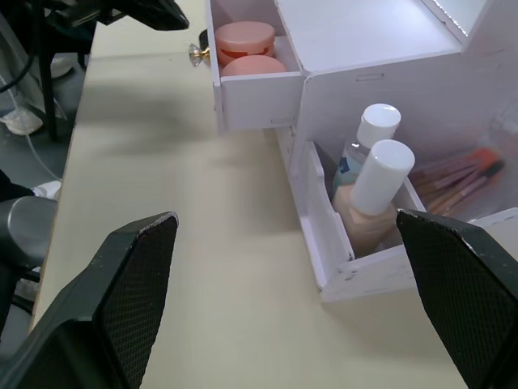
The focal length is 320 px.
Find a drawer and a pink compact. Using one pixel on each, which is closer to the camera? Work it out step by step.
Drawer: at (254, 101), depth: about 23.3 cm
Pink compact: at (251, 64), depth: about 26.2 cm
Comparison: 23.3 < 26.2
Closer: drawer
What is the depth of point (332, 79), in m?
0.22
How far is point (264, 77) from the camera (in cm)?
22.0
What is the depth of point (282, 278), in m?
0.26
